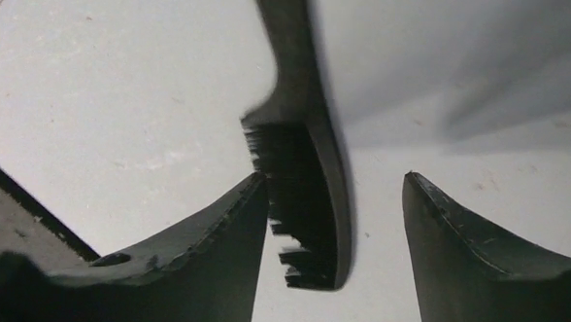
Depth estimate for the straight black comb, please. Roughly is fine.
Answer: The straight black comb sits 15cm from the camera.
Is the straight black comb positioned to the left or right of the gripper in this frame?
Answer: Horizontally, the straight black comb is offset from the gripper to the left.
